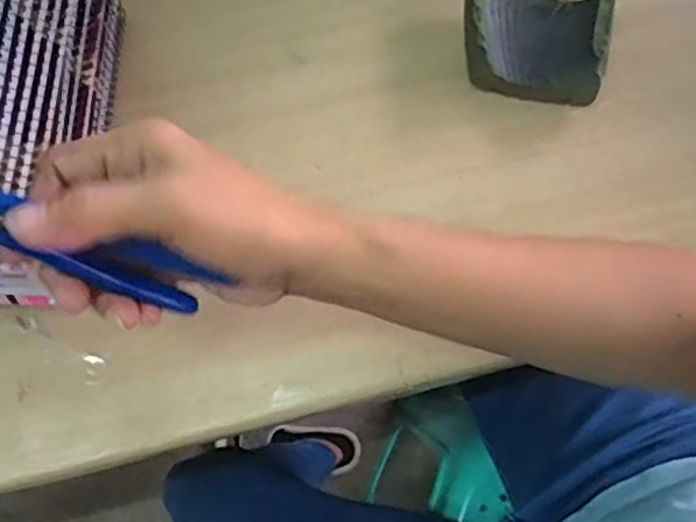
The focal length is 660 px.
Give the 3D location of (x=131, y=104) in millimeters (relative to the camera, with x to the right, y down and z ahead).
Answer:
(-140, -101, 430)

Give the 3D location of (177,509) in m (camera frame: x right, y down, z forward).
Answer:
(-0.167, 0.244, 0.652)

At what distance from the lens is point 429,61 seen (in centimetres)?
43.5

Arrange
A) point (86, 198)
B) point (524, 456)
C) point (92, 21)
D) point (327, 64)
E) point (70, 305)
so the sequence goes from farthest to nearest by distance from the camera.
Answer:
point (524, 456) > point (327, 64) > point (92, 21) > point (70, 305) > point (86, 198)

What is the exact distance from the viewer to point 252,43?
45.2 centimetres

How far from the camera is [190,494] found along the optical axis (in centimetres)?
64.4

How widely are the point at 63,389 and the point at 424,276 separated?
235 millimetres

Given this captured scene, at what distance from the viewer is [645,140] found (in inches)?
16.69

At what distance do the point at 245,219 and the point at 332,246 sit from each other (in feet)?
0.116

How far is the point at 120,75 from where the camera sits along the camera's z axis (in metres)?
0.438

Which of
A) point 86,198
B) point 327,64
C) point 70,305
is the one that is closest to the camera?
point 86,198

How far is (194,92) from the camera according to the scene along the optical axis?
0.439 meters

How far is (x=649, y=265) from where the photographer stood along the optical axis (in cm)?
31.4

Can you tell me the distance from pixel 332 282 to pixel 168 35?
273mm

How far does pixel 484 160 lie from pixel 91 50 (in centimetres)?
24.6

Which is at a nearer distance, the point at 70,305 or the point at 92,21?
the point at 70,305

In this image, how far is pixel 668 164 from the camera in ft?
1.380

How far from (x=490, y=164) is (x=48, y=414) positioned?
0.303 meters

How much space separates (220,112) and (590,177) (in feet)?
0.790

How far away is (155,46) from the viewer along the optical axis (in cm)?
44.9

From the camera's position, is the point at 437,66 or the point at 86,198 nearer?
the point at 86,198

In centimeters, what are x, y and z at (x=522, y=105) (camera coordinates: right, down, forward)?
(11.2, -10.0, 42.7)
